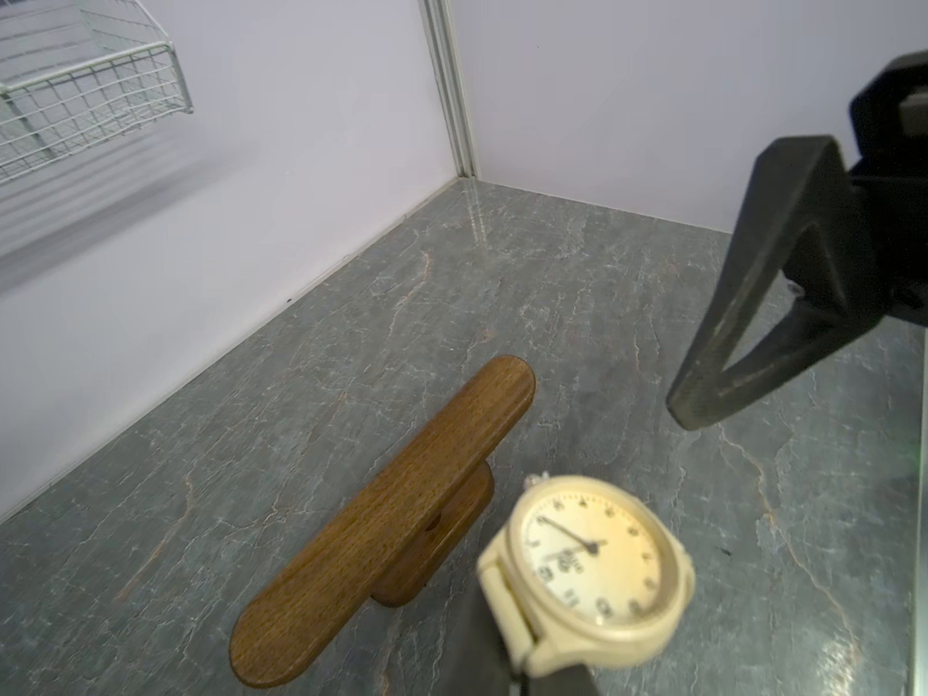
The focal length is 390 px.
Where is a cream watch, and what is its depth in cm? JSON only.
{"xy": [583, 569], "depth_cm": 7.0}
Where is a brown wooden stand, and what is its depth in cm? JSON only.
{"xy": [381, 547], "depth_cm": 25.1}
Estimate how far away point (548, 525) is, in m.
0.075
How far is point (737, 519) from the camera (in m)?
0.304
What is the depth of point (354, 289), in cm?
58.2
